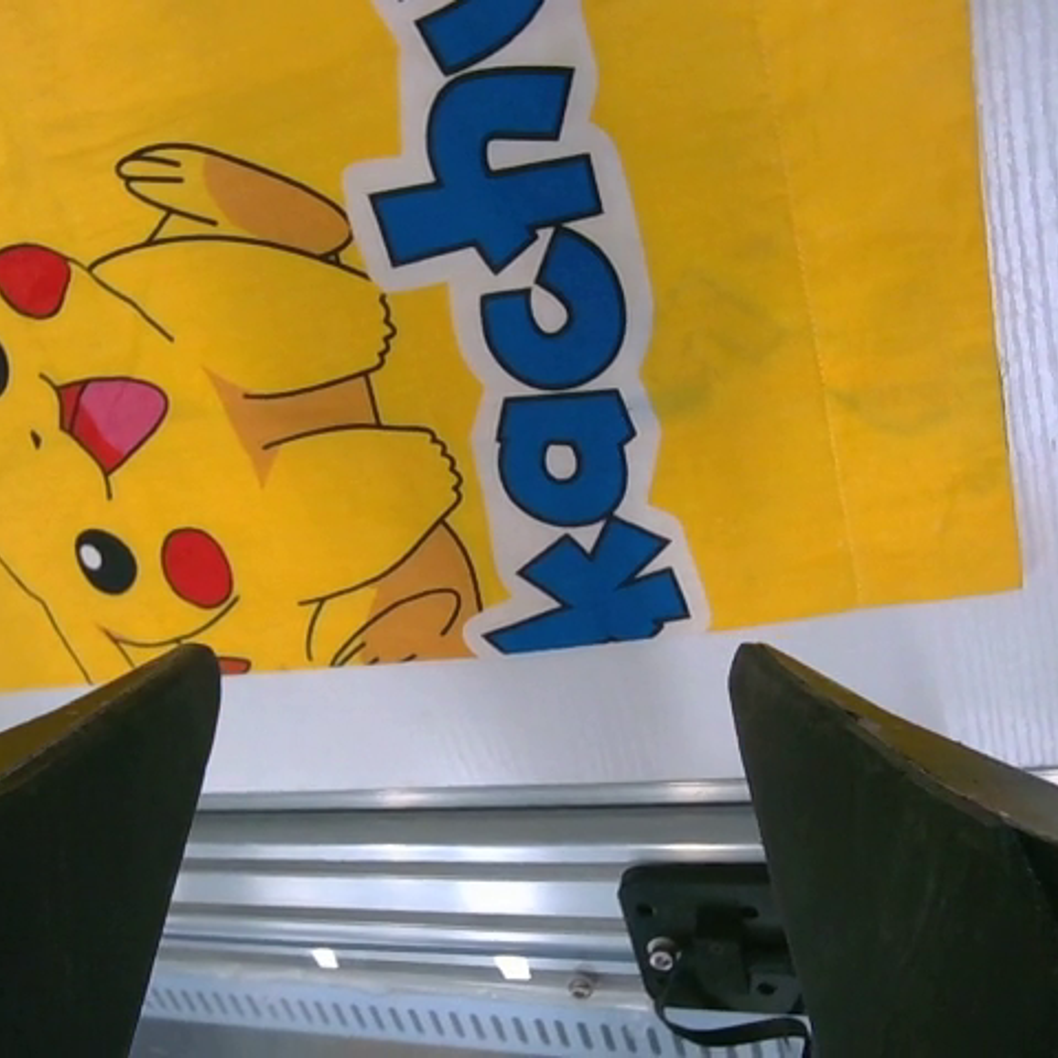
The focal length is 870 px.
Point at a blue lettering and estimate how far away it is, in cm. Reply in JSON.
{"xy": [481, 208], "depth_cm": 24.9}
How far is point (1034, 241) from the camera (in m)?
0.214
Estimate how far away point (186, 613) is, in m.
0.354
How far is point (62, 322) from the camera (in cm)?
30.8
